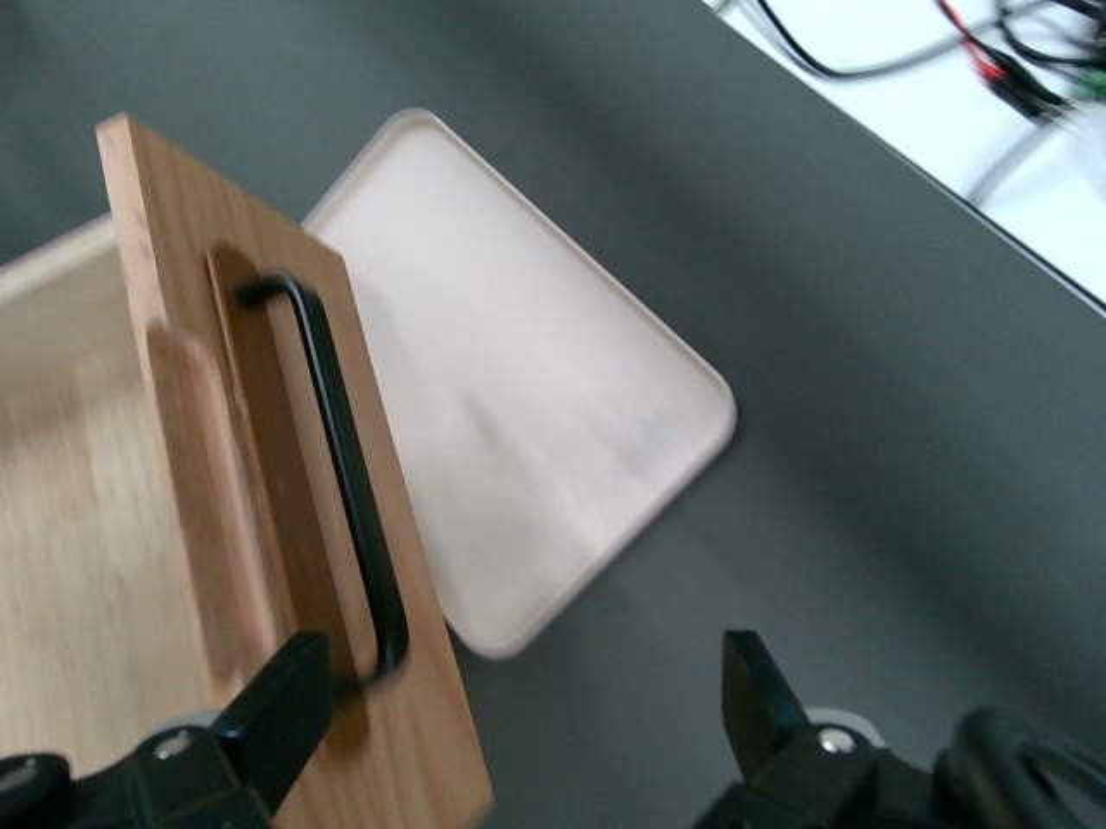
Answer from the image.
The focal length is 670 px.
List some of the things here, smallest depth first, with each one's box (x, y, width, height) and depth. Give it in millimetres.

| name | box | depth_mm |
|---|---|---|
| wooden drawer | [0, 116, 491, 711] | 245 |
| beige plastic tray | [306, 111, 430, 547] | 504 |

